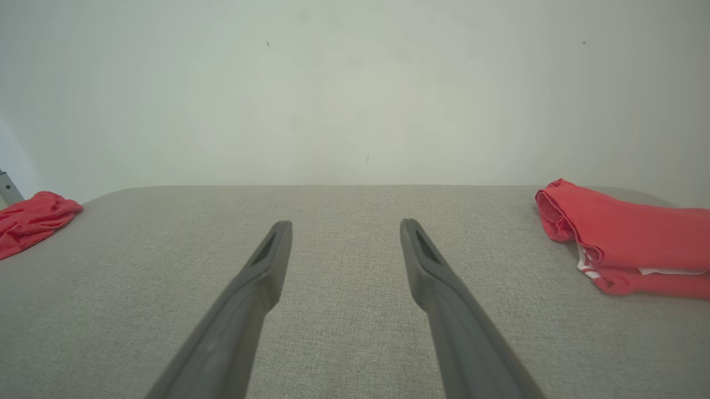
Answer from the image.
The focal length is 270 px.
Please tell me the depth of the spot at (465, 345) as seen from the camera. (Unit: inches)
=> That's 2.5 in.
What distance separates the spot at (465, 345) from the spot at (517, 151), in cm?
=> Just about 58.1 cm.
